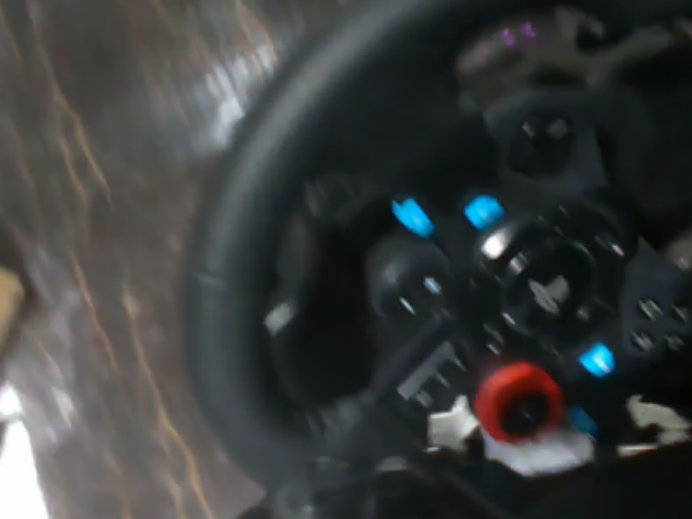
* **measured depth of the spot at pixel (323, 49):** 9.3 in
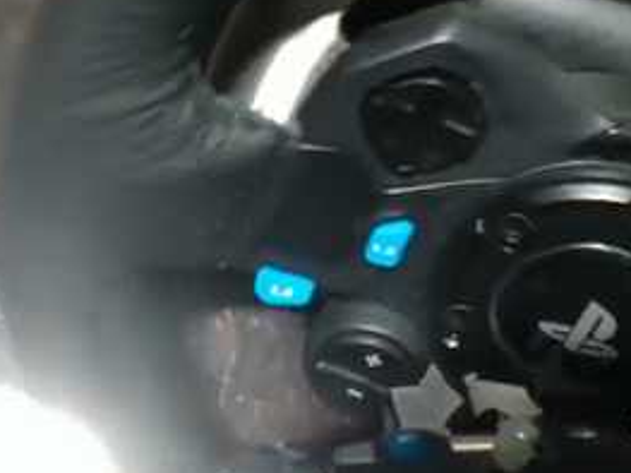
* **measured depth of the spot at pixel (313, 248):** 9.9 in
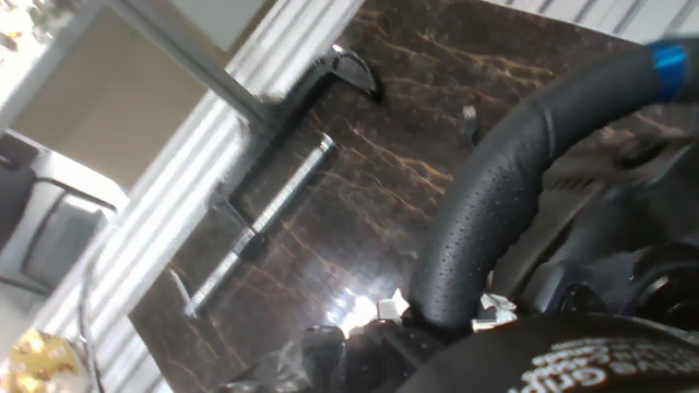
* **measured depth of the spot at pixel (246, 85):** 30.2 in
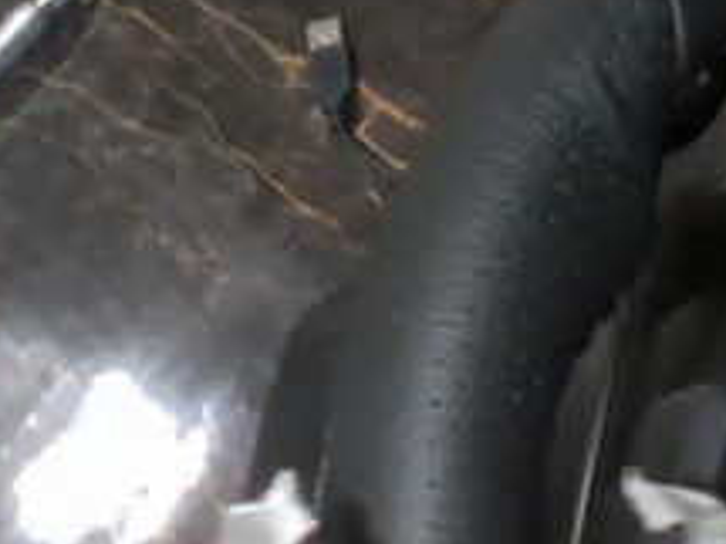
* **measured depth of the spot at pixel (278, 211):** 21.2 in
